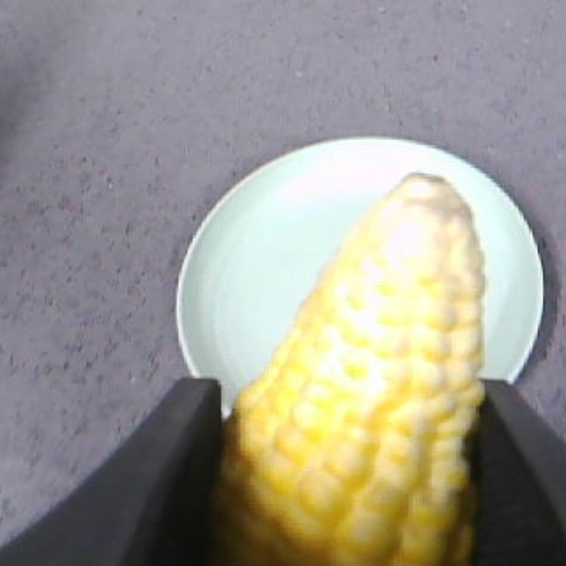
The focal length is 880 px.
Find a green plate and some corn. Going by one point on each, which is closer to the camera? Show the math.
Green plate: at (259, 253), depth: about 50.5 cm
Corn: at (344, 490), depth: about 9.9 cm
Comparison: 9.9 < 50.5
Closer: corn
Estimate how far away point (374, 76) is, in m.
0.588
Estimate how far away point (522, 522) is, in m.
0.090
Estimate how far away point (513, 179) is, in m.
0.528
